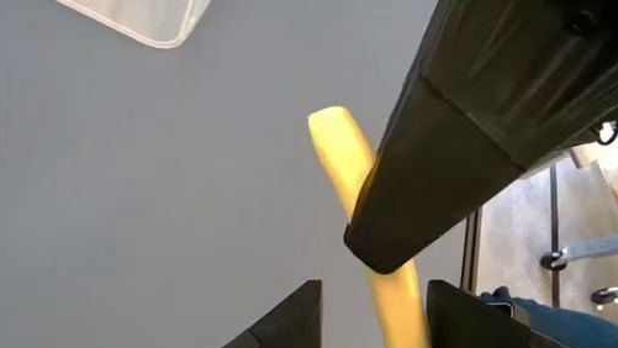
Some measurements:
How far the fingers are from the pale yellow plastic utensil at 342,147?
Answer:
Looks like 4.3 cm.
